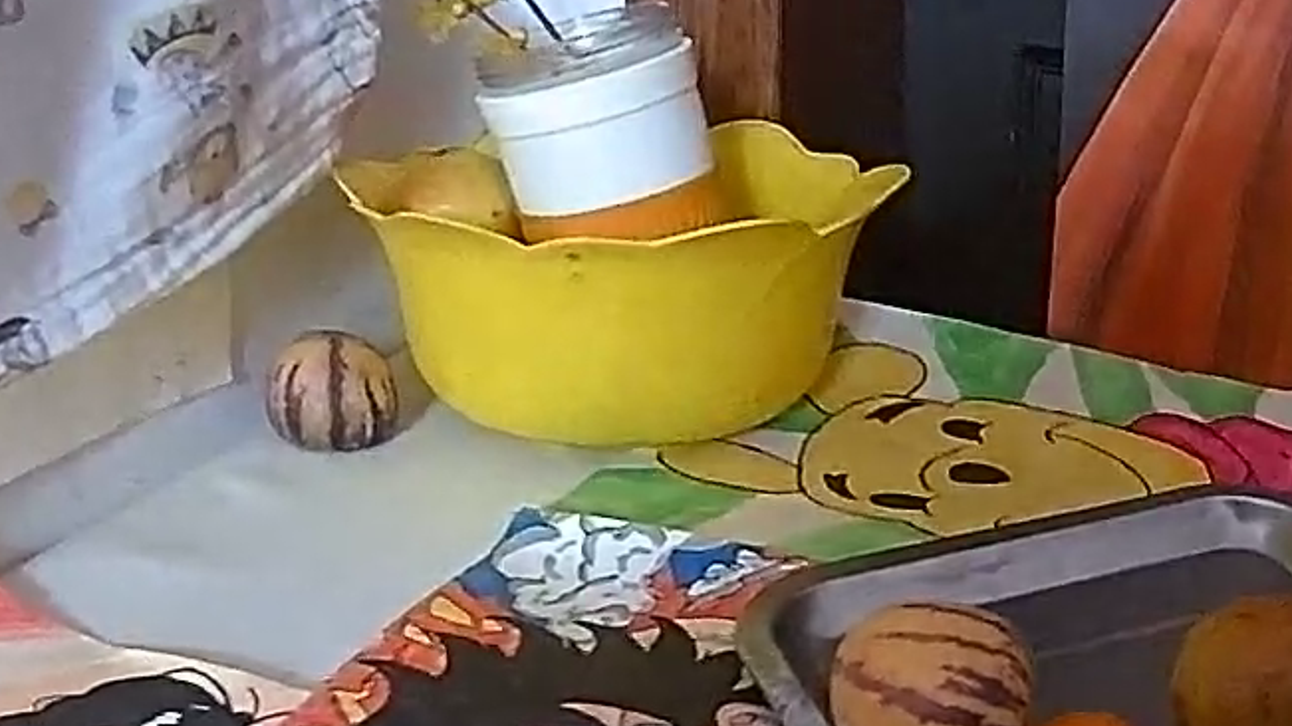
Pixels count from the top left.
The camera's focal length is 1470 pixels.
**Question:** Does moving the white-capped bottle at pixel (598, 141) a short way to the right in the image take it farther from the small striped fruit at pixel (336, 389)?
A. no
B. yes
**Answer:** B. yes

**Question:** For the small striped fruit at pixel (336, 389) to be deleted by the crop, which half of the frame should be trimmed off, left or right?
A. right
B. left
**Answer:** B. left

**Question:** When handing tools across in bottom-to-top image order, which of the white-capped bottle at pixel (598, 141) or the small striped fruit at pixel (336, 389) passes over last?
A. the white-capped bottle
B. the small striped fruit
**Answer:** A. the white-capped bottle

